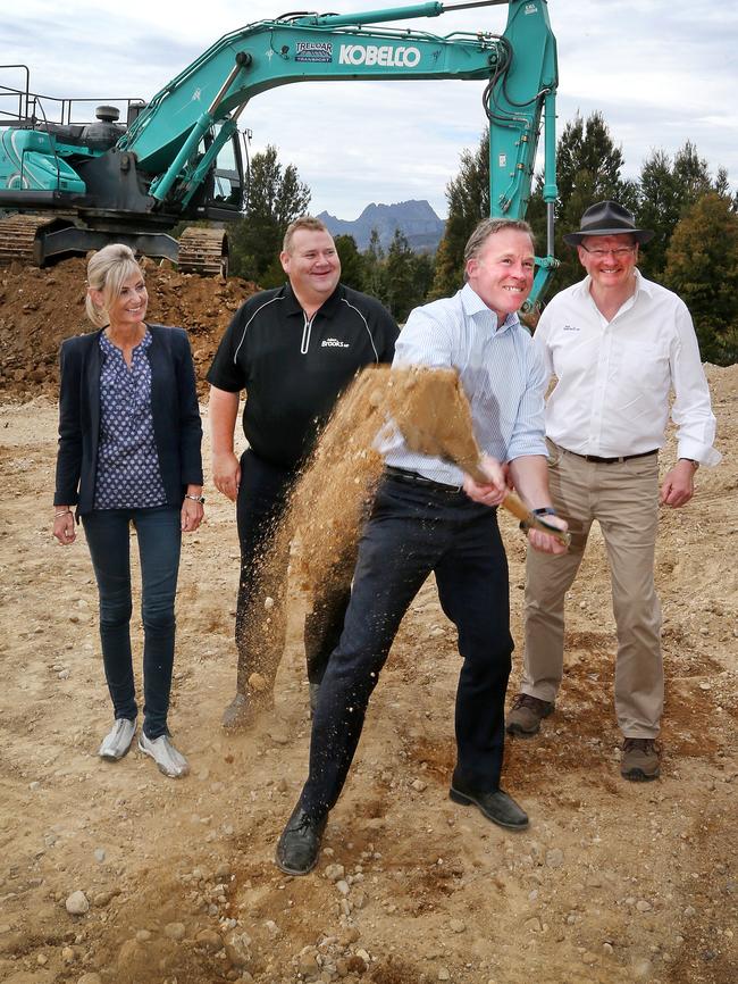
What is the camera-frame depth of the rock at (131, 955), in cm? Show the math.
Opposite edges: (131, 939), (131, 971)
Physical size across the line of sight ≈ 9.1 cm
Size in the image = 971 - 939 = 32 px
Focal length ≈ 940 px
Depth = focal length * physical size / size in the image = 940 * 9.1 / 32 = 267.3 cm
